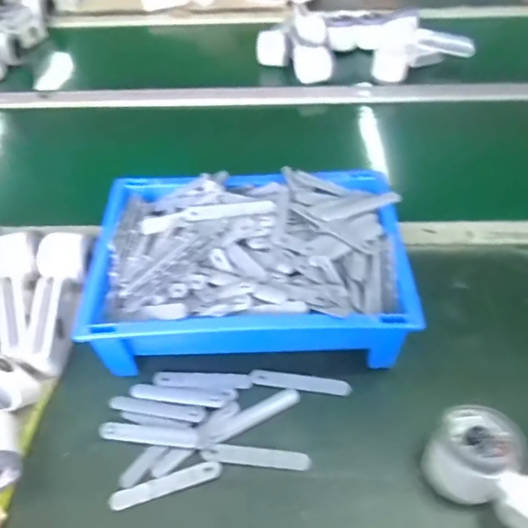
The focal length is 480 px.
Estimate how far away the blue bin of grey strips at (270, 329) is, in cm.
51.1
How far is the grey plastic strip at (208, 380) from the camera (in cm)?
47.9
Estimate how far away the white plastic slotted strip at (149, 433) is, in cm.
44.5
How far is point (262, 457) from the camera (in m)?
0.427
